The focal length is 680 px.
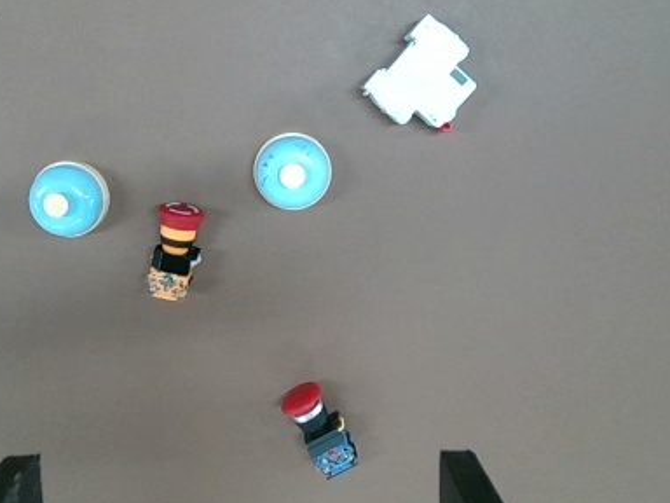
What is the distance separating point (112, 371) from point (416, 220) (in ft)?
0.98

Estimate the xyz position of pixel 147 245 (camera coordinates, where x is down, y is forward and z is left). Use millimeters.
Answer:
(-5, 572, 162)

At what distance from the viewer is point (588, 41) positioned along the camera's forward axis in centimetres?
55.4

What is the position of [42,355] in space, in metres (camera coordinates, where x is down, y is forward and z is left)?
(0.093, 0.587, 0.260)

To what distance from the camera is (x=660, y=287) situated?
603 mm

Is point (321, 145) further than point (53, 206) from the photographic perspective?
Yes

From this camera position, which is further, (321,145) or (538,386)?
(538,386)

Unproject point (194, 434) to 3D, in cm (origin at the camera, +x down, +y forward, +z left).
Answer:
(16.5, 61.2, 12.8)

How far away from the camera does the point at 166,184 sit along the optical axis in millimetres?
561

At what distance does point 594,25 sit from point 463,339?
0.28 meters

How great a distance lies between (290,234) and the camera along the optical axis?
1.893 feet

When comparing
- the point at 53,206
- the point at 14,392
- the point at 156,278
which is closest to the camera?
the point at 53,206

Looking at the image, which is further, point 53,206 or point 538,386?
point 538,386

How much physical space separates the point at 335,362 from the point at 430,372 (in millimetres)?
84

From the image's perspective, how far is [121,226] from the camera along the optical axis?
1.860 feet

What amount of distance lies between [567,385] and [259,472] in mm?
288

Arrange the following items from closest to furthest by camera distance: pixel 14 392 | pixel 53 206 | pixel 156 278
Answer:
1. pixel 53 206
2. pixel 156 278
3. pixel 14 392

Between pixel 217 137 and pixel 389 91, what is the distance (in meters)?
0.15

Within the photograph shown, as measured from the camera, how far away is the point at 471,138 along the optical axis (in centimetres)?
56.6

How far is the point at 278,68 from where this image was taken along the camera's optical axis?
54.5 cm

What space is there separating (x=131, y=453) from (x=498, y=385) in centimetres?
33.6

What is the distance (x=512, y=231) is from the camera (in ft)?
1.92

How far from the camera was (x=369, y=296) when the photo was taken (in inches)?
23.30
